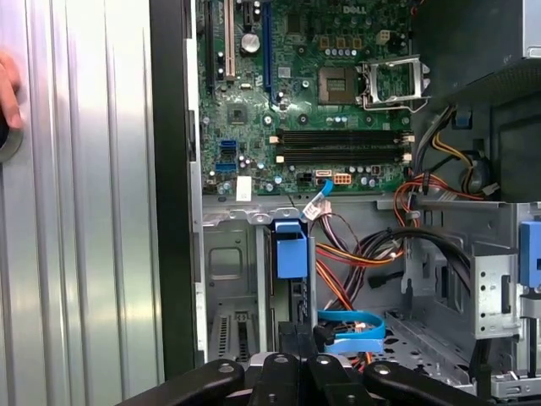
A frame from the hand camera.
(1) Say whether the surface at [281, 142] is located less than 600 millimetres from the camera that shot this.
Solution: Yep
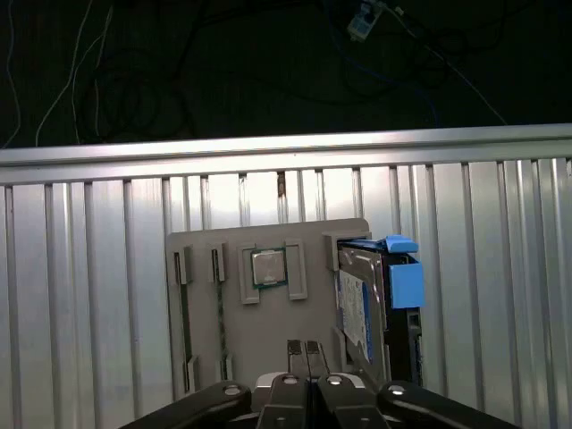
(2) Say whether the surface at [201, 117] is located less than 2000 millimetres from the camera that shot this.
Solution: Yep
